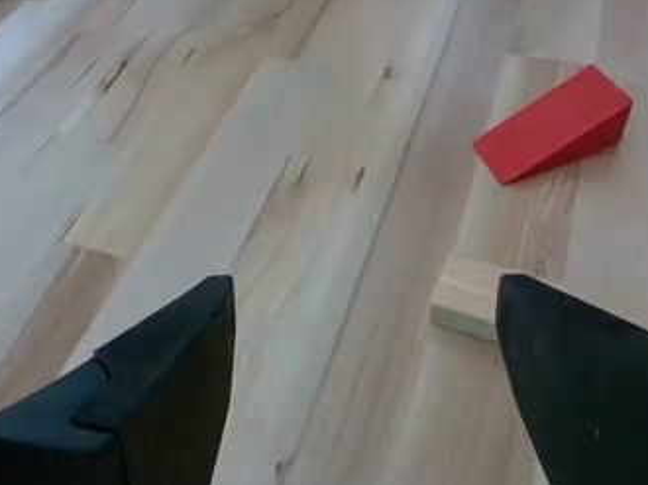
Query: If someone viewed this photo upside down, would the red wedge look lower than the tan bar to them?
Result: yes
Query: As the wrist camera sees it, which direction, right or left, takes the gripper away from contact with the tan bar?
Result: left
Query: To crop the red wedge out of the photo while keeping the tan bar, which edge should you trim from: bottom or top?
Result: top
Query: Would swinging the camera left bring the red wedge closer to the middle of the image?
Result: no
